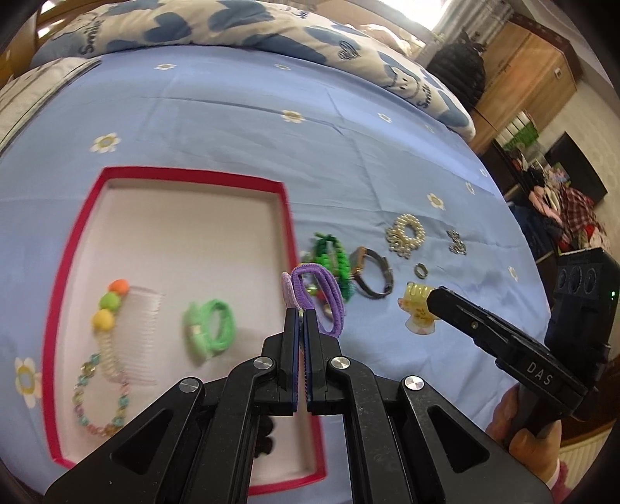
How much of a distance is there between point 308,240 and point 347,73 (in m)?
0.725

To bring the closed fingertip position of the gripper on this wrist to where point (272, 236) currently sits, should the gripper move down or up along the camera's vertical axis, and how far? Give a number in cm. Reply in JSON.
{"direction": "up", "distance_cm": 5.4}

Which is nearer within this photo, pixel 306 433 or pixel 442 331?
pixel 306 433

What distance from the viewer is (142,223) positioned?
0.199m

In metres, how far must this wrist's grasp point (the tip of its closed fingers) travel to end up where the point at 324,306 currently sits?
0.092

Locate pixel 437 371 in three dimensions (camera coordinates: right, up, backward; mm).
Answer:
(165, -138, -227)

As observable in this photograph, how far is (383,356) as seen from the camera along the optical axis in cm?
21.9

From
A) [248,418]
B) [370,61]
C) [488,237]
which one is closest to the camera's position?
[248,418]

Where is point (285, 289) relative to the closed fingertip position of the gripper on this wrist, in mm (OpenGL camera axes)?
(-8, 14, -11)

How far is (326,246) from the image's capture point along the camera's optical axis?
0.250 m

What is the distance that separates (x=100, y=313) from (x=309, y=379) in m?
0.164

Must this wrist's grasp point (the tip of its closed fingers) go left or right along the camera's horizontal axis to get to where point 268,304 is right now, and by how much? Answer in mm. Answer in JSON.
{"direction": "left", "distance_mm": 27}

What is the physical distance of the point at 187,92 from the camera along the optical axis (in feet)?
1.086

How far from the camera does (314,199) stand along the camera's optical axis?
0.300m

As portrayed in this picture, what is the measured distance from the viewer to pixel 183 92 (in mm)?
327

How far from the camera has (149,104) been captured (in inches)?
11.24

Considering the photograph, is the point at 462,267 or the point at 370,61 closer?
the point at 462,267

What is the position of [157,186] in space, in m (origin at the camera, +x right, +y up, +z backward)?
(-0.156, 0.076, -0.223)

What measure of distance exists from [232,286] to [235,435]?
16.6 cm

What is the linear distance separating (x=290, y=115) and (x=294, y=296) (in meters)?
0.380

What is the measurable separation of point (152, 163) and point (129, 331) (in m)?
0.201

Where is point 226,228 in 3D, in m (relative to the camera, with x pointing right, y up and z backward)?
(-0.074, 0.027, -0.233)

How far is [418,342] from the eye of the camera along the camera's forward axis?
0.793ft

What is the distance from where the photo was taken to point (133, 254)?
0.182 m

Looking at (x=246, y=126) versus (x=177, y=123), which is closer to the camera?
(x=177, y=123)

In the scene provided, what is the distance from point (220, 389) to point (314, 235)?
0.218 metres

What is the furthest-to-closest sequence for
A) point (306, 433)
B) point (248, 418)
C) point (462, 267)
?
point (462, 267) > point (306, 433) > point (248, 418)
